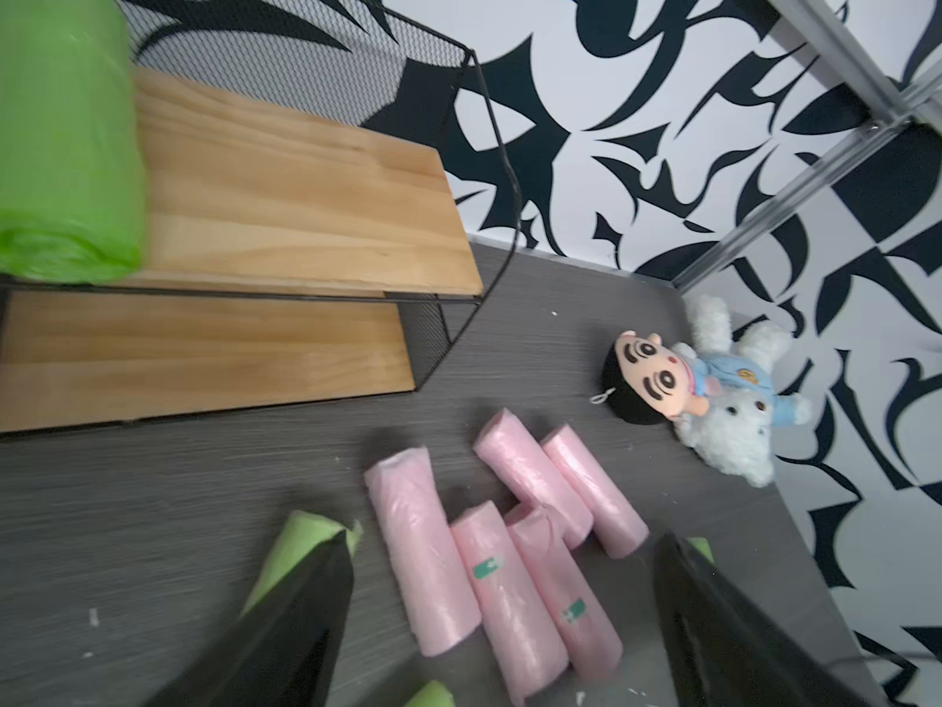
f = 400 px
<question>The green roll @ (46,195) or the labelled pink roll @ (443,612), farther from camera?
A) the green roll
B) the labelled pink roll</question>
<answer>B</answer>
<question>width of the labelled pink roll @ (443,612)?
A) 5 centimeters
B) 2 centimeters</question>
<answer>A</answer>
